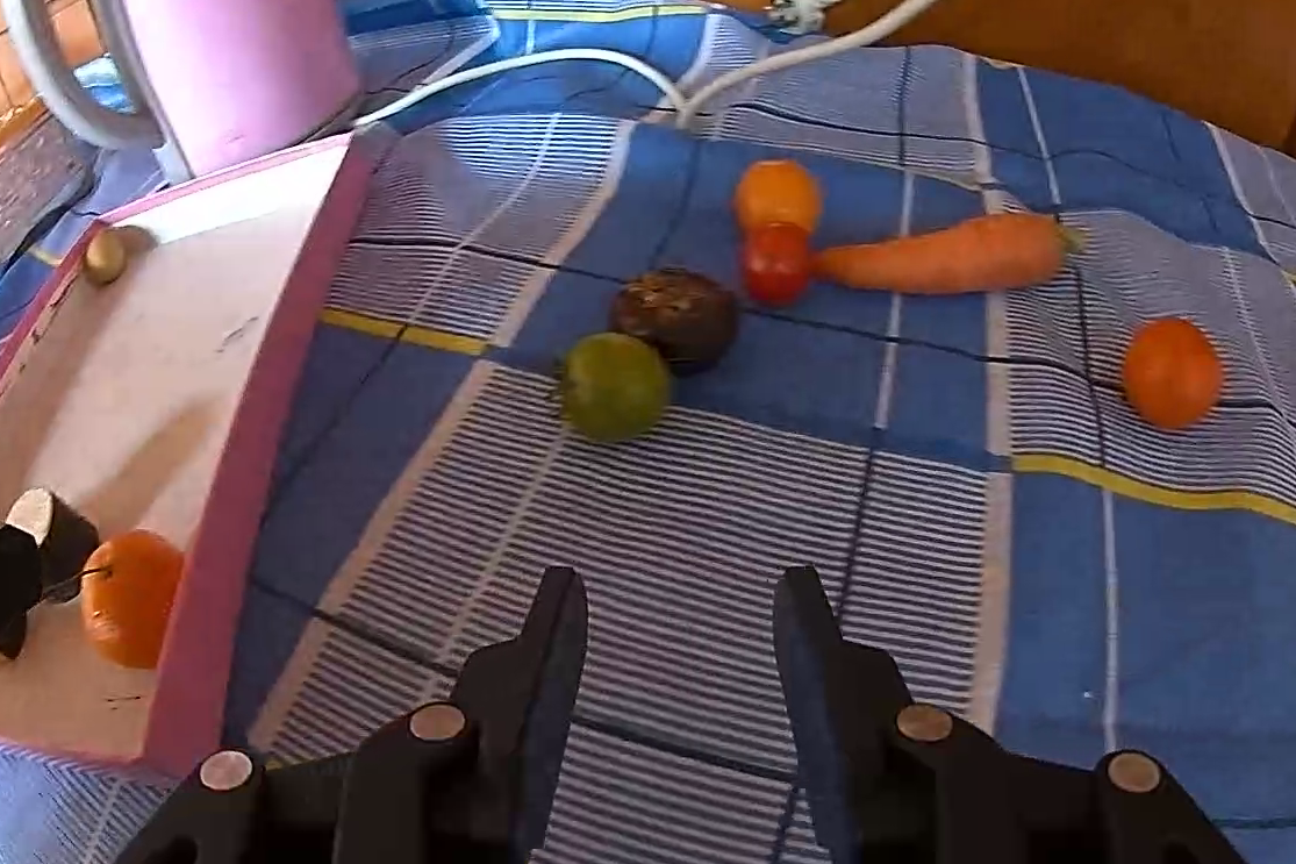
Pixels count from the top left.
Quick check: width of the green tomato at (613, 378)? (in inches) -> 1.3
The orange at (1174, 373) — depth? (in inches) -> 7.7
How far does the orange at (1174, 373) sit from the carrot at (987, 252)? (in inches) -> 3.3
